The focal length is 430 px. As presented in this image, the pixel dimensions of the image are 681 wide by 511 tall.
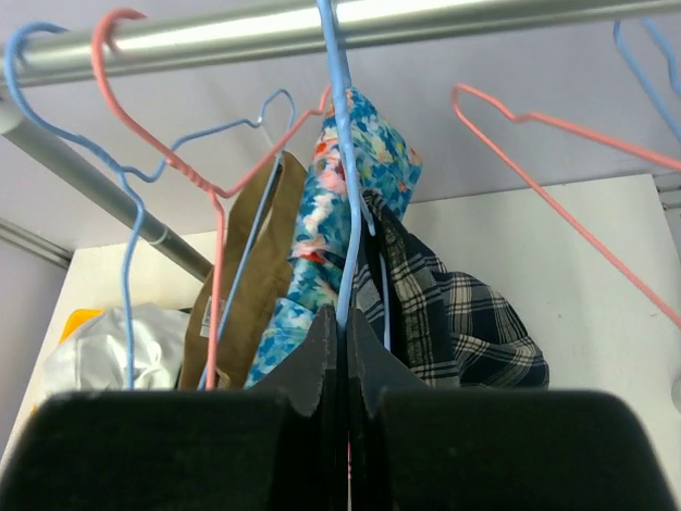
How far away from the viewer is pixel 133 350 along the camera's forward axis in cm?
56.2

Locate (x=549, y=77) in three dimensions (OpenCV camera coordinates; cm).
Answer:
(23.9, -20.3, 48.0)

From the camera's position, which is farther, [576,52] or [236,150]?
[236,150]

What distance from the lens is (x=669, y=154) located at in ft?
1.931

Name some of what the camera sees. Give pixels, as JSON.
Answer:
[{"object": "thin light-blue hanger", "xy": [250, 240]}, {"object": "skirt", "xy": [257, 290]}]

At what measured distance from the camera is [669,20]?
0.415 m

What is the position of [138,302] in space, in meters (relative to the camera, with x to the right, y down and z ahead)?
(-0.383, 0.090, 0.809)

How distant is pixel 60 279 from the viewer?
94.2 centimetres

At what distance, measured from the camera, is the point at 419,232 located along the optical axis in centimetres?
69.5

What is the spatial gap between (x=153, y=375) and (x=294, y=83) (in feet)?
1.331

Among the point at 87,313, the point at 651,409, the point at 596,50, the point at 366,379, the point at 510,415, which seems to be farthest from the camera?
the point at 87,313

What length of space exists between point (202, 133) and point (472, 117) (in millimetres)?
356

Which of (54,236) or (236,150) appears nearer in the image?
(236,150)

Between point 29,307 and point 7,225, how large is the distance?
0.171m

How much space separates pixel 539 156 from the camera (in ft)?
1.969

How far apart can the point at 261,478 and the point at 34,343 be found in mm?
1062

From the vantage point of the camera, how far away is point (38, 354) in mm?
878

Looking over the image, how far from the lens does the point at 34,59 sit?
20.5 cm
